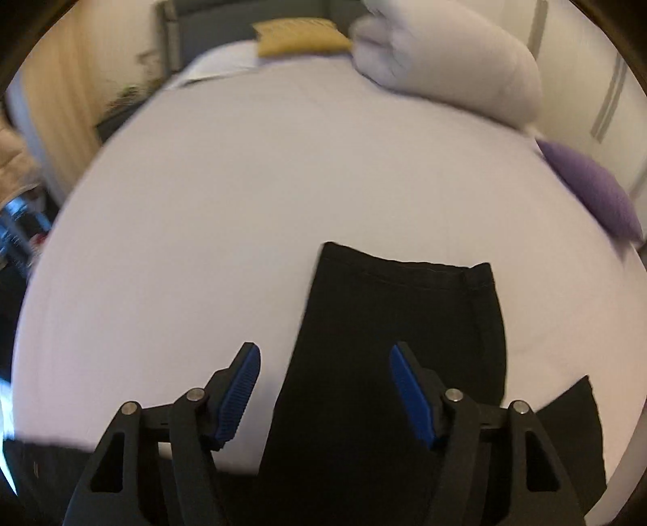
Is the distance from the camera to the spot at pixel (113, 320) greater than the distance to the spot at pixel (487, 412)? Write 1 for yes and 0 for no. 1
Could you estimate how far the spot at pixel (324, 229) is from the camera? I'd say 0.248 metres.
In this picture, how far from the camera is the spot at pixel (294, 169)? I'd say 0.304 metres.
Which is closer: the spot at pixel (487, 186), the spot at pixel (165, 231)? The spot at pixel (165, 231) is in front.
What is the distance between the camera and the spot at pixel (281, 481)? Approximately 0.123 metres.
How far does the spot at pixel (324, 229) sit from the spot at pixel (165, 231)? roughly 0.188 metres
